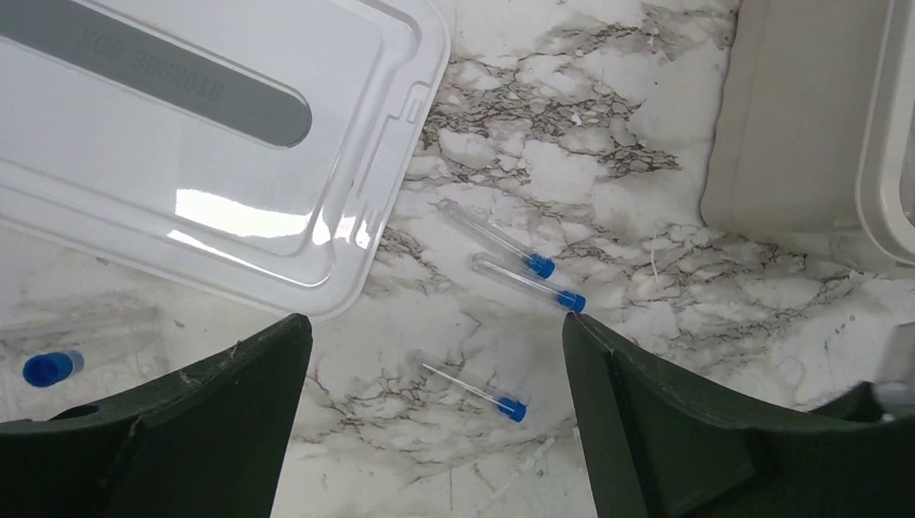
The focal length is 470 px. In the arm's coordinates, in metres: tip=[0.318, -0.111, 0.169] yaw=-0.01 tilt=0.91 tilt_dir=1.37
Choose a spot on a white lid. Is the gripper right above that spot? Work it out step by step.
White lid: at (216, 130)
Going straight down, the gripper lands at: (390, 298)
Error right in the picture: about -0.099 m
Error up in the picture: about 0.097 m
Picture right, in the arm's axes = (cos(yaw), sin(yaw)) = (cos(-0.01), sin(-0.01)) = (1.000, -0.010)
Picture up, in the arm's axes = (-sin(yaw), cos(yaw)) = (0.010, 1.000)
Move = error right * picture right + error up * picture up = -0.099 * (1.000, -0.010) + 0.097 * (0.010, 1.000) = (-0.098, 0.098) m
New position = tip + move = (0.318, -0.111) + (-0.098, 0.098) = (0.220, -0.013) m
Distance to move = sqrt((-0.098)^2 + 0.098^2) = 0.139 m
Lined up (within 0.02 m)? 0.139 >= 0.02, so no
